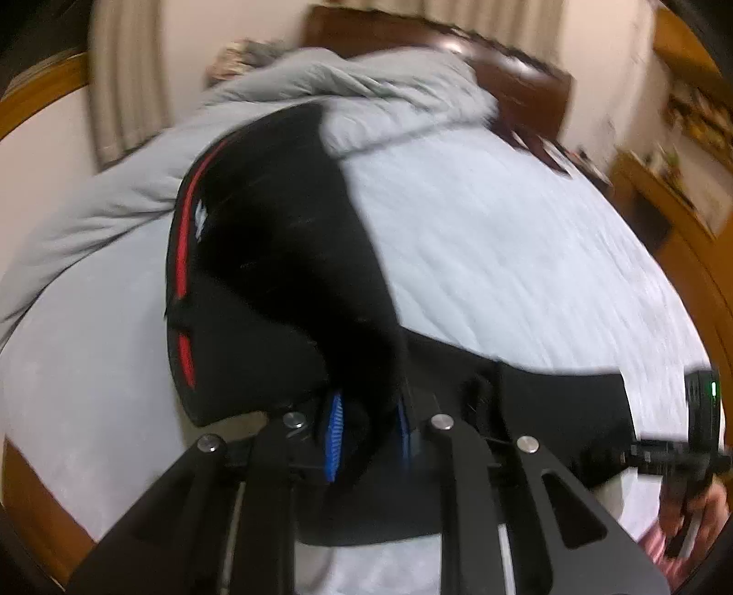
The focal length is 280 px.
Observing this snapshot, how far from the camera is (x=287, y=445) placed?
72mm

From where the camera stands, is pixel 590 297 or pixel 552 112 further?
pixel 552 112

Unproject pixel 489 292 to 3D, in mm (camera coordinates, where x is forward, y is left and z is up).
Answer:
(411, -191, 9)

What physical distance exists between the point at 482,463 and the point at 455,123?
55.52 inches

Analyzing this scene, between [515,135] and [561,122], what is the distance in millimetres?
1082

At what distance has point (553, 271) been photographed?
1.614 feet

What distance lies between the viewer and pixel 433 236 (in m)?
0.491

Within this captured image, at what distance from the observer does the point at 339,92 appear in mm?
819

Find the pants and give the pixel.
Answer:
[283, 274]

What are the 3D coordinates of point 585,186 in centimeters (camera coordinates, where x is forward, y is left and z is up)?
(106.6, -113.9, 59.1)

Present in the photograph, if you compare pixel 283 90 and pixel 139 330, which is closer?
pixel 139 330

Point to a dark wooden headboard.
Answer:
(527, 76)

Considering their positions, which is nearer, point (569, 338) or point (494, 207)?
point (569, 338)

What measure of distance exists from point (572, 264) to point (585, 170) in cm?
181.0

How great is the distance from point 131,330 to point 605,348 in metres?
0.728

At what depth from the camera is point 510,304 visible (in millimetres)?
399

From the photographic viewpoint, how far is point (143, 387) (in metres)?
0.221

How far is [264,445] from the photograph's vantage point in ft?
0.228

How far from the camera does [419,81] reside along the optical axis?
0.943m

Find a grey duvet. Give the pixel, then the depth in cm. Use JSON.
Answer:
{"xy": [320, 76], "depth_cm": 75.7}
